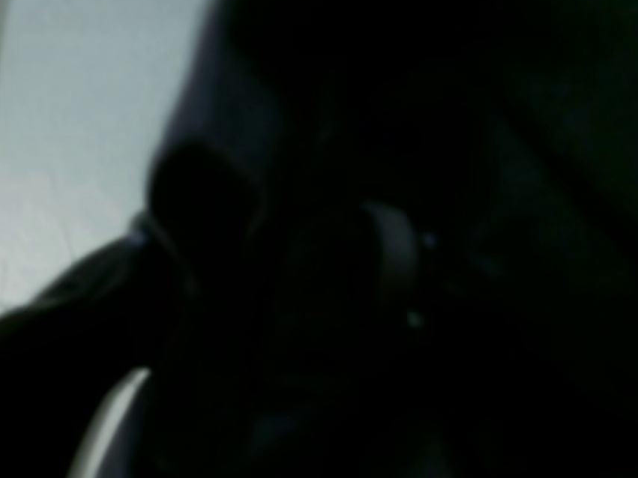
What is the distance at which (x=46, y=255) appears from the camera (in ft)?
0.777

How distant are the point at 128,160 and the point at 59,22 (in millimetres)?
128

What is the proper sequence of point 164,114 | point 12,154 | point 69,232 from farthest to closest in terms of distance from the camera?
point 12,154 → point 69,232 → point 164,114

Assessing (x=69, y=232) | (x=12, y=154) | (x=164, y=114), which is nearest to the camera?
(x=164, y=114)

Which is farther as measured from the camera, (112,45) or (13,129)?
(13,129)

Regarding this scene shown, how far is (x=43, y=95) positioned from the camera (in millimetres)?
253

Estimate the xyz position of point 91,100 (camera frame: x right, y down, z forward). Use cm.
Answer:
(-13.4, -8.2, 22.6)

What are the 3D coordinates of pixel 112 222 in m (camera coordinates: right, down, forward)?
(-0.111, -0.009, 0.208)

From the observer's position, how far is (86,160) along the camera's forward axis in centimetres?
22.5

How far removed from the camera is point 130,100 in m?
0.207

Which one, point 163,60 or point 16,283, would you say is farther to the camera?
point 16,283

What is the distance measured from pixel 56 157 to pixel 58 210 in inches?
1.38

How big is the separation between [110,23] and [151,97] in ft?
0.213

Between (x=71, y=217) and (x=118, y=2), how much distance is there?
0.125 m

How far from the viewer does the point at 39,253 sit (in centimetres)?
24.1

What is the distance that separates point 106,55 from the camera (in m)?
0.221

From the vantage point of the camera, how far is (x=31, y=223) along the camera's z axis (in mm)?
248

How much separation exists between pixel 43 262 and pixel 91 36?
141mm

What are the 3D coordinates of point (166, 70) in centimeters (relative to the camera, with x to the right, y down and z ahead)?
(-7.5, -8.3, 19.3)

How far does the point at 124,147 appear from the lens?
0.207m

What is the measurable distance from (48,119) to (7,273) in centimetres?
11.0

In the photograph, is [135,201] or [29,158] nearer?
[135,201]

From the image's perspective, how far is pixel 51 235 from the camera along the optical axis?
0.776 feet
